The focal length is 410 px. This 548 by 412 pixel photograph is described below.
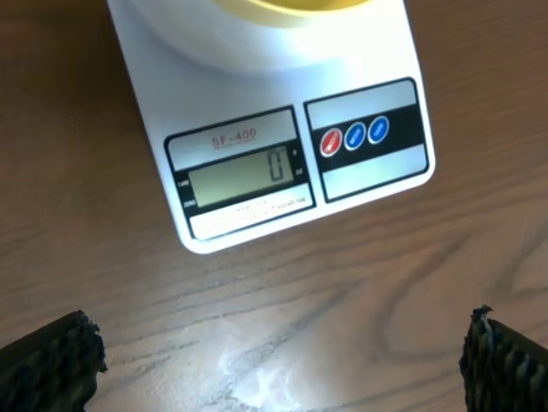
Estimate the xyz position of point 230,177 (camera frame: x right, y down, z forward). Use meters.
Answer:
(-0.022, -0.014, 0.204)

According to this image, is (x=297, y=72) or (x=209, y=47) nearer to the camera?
(x=209, y=47)

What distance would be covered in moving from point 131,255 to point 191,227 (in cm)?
3.8

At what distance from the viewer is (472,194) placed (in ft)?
0.847

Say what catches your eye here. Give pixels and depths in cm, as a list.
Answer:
- display (246, 178): 20.7 cm

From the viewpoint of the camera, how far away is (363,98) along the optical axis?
21.6 cm

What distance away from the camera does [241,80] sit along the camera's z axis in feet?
0.654

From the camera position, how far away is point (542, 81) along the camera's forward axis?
26.8cm

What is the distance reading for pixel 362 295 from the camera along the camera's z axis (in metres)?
0.243

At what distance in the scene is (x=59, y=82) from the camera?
7.98 inches

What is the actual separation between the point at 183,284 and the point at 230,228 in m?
0.042

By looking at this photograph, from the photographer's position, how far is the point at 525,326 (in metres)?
0.270

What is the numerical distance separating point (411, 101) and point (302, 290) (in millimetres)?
124

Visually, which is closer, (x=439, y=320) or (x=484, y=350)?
(x=484, y=350)

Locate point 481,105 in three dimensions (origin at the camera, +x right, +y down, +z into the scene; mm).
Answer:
(136, -66, 257)

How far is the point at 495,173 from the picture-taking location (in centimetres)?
26.2

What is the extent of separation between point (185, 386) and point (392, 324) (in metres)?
0.127

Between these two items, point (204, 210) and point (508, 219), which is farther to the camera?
point (508, 219)
